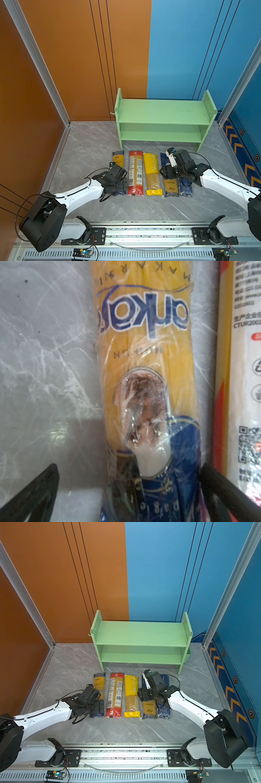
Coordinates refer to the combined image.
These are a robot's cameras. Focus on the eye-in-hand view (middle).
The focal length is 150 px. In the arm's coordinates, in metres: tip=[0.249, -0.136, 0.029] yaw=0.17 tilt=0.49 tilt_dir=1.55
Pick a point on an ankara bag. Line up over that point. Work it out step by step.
Ankara bag: at (143, 351)
Going straight down, the gripper lands at: (129, 473)
Gap right in the picture ≈ 0.006 m
Gap up in the picture ≈ 0.070 m
Picture right, in the arm's axes = (cos(yaw), sin(yaw)) = (cos(0.17), sin(0.17)) = (0.986, 0.169)
Picture up, in the arm's axes = (-sin(yaw), cos(yaw)) = (-0.169, 0.986)
Move = gap right × picture right + gap up × picture up = 0.006 × (0.986, 0.169) + 0.070 × (-0.169, 0.986) = (-0.006, 0.070) m
Goal = tip + move = (0.249, -0.136) + (-0.006, 0.070) = (0.243, -0.066) m
Length of the move = √((-0.006)² + 0.070²) = 0.070 m
Already lined up (within 0.02 m)? 0.070 ≥ 0.02, so no
